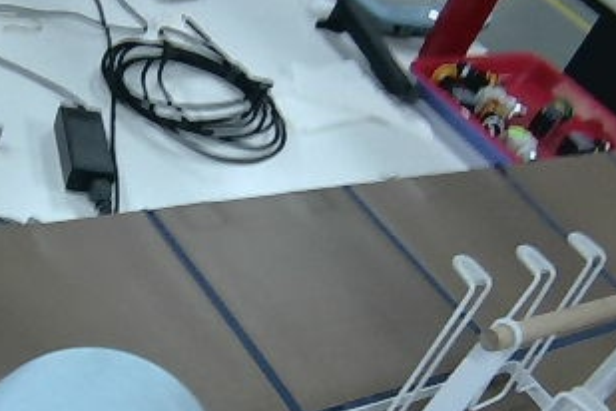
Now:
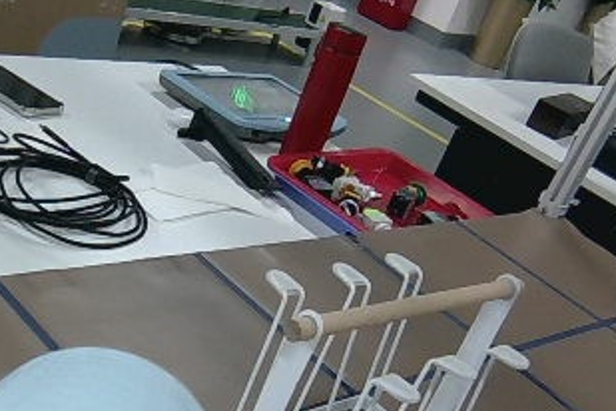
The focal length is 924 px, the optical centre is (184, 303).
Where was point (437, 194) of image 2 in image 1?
[584, 111]
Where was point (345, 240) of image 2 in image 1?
[496, 175]
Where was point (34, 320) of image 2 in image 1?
[192, 263]
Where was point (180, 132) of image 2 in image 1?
[319, 23]
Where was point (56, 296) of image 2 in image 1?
[212, 234]
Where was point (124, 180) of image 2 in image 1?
[267, 87]
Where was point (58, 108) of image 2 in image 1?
out of view
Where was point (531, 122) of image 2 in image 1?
out of view
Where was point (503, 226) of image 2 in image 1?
out of view
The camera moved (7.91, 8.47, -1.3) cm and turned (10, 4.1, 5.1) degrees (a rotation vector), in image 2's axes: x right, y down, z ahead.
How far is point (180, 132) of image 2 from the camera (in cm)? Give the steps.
Match in image 1: (319, 23)
Lens distortion: small
With the camera's turn undone = (319, 23) rotated by (-10, -4.1, -5.1) degrees = (231, 186)
Parallax in y = 186 - 132 = 54 px
Pixels from centre = 186 - 303 = -117 px
Depth = (focal length · move down - pixels from centre · move ahead) / parallax = (924 · 8.47 - (-117) · (-1.3)) / 54 = (7826.28 - 152.1) / 54 = 7674.18 / 54 = 142.1 cm
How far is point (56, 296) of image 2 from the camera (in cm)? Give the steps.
Match in image 1: (212, 234)
Lens distortion: small
With the camera's turn undone = (212, 234) rotated by (-10, -4.1, -5.1) degrees = (147, 396)
Parallax in y = 396 - 296 = 100 px
Pixels from centre = 396 - 303 = 93 px
Depth = (focal length · move down - pixels from centre · move ahead) / parallax = (924 · 8.47 - 93 · (-1.3)) / 100 = (7826.28 - (-120.9)) / 100 = 7947.18 / 100 = 79.5 cm
